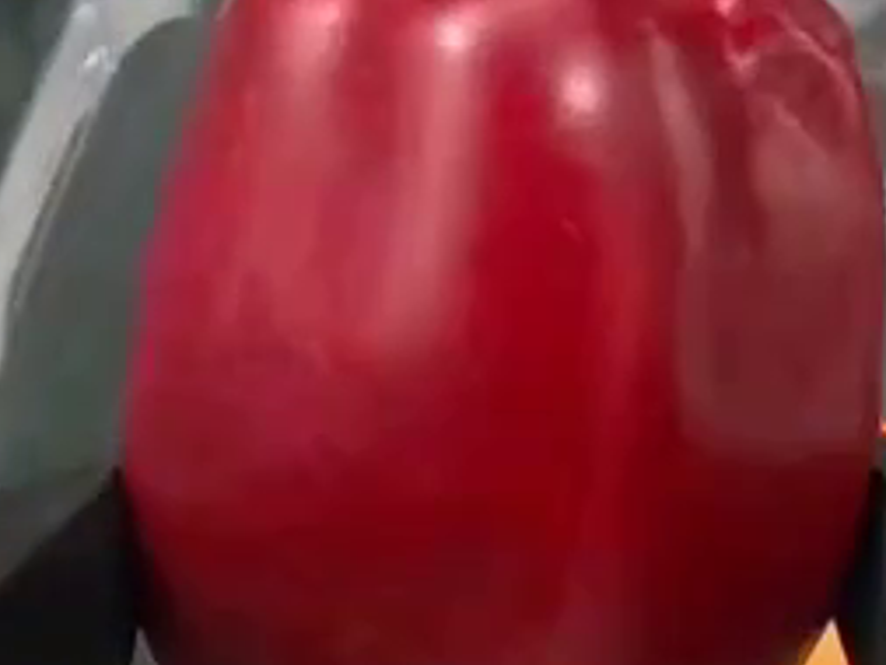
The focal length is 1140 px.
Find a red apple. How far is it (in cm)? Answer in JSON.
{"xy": [502, 369], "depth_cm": 8.0}
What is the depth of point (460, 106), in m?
0.079
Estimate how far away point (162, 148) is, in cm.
26.2
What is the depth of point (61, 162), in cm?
26.0
